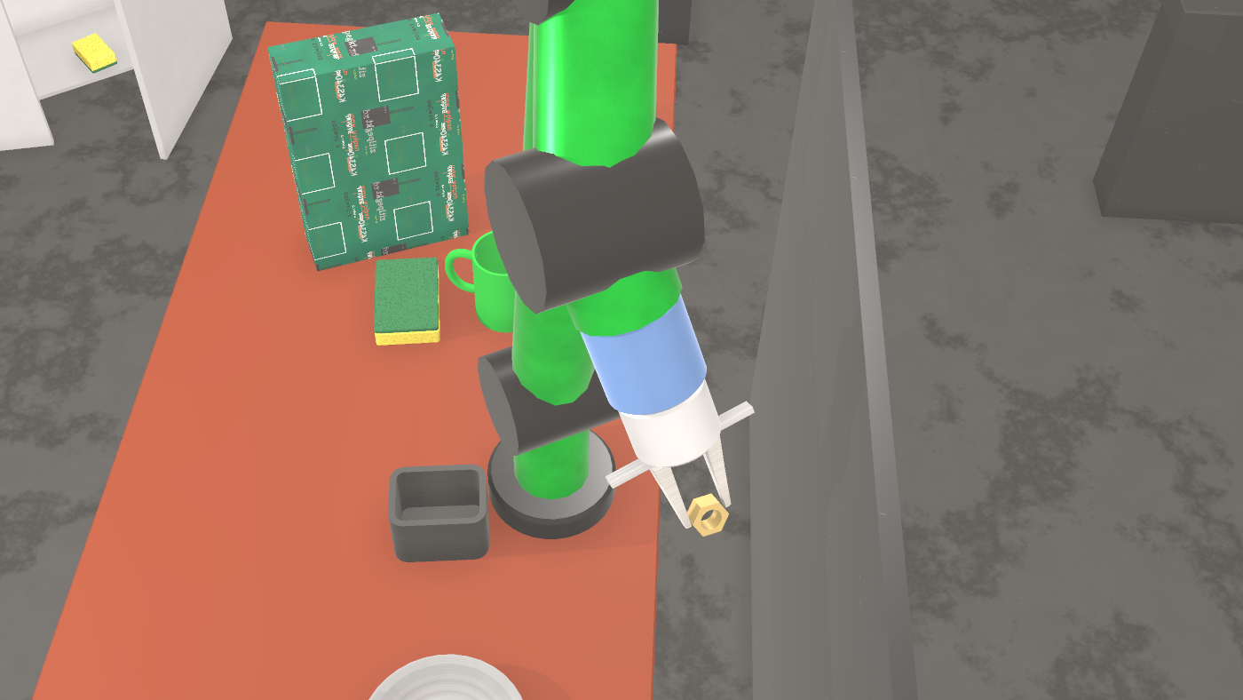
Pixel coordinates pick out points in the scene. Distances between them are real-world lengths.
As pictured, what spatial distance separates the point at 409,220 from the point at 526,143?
65.5cm

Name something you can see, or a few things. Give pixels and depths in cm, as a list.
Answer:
- sponge (407, 301): 159.7 cm
- nut (701, 508): 102.4 cm

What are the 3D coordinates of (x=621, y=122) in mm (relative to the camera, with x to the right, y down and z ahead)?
(0, -139, 856)

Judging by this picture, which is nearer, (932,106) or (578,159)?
(578,159)

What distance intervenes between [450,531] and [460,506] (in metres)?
0.080

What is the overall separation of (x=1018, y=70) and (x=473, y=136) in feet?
6.082

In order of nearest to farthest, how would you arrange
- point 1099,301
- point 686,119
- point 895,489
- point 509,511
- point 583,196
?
point 583,196
point 895,489
point 509,511
point 1099,301
point 686,119

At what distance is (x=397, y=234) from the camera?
166.2 cm

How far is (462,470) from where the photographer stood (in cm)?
140.2

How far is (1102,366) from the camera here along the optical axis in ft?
8.801

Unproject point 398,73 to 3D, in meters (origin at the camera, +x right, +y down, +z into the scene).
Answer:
(-0.237, -0.294, 1.488)

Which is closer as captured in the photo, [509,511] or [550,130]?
[550,130]

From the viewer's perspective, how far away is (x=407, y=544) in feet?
4.533

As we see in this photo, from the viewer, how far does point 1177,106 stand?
271.2cm

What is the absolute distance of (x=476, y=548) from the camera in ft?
4.585

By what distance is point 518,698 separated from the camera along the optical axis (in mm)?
1294

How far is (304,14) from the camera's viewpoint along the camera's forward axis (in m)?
3.311

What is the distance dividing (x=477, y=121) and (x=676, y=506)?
951mm
